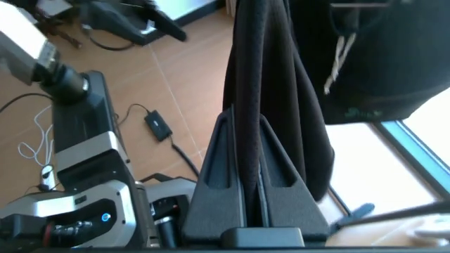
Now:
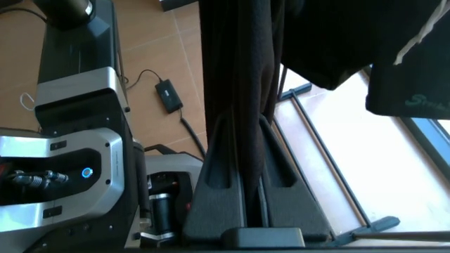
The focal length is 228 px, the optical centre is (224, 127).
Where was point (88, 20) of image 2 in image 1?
[86, 95]
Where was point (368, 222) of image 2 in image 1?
[349, 211]
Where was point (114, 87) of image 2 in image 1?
[115, 147]
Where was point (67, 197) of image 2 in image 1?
[94, 238]
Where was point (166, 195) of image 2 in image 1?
[169, 218]
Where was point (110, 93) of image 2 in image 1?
[113, 152]
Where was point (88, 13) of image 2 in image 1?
[85, 89]
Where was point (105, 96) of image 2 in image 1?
[110, 155]
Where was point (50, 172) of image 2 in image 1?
[79, 222]
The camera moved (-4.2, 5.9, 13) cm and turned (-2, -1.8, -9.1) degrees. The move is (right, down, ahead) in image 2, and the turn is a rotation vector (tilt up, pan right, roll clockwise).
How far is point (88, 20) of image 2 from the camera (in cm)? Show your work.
Match in image 1: (86, 95)
Lens distortion: small
Corrected for the turn = (86, 95) rotated by (2, 1.8, 9.1) degrees = (102, 67)
Shift in y = 67 - 20 = 47 px
Pixels from centre = 67 - 127 = -60 px
Depth = (focal length * move down - pixels from centre * move ahead) / shift = (228 * 5.9 - (-60) * 13) / 47 = (1345.2 - (-780)) / 47 = 2125.2 / 47 = 45.2 cm
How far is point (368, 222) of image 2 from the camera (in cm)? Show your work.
Match in image 1: (349, 211)
Lens distortion: small
Corrected for the turn = (349, 211) rotated by (2, 1.8, 9.1) degrees = (342, 223)
Shift in x = 342 - 368 = -26 px
Pixels from centre = 342 - 224 = 118 px
Depth = (focal length * move right - pixels from centre * move ahead) / shift = (228 * (-4.2) - 118 * 13) / (-26) = (-957.6 - 1534) / (-26) = -2491.6 / (-26) = 95.8 cm
